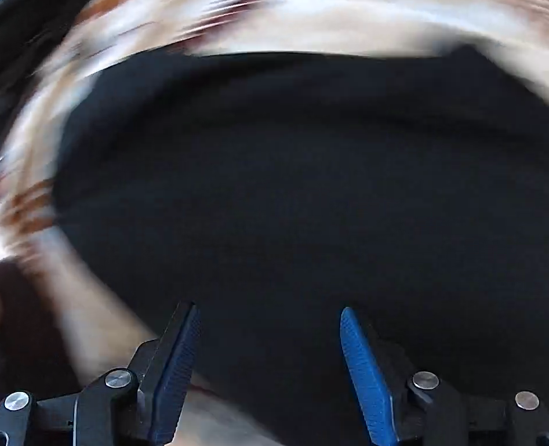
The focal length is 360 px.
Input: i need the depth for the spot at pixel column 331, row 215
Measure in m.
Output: It's about 0.170 m away.
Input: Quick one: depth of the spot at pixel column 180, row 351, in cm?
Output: Around 9.1 cm.
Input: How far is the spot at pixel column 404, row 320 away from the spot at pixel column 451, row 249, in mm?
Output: Roughly 38 mm.
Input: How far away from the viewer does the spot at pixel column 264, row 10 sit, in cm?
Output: 27.7 cm.
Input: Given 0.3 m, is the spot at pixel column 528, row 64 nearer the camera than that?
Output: yes
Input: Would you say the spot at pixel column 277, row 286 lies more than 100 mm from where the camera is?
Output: yes
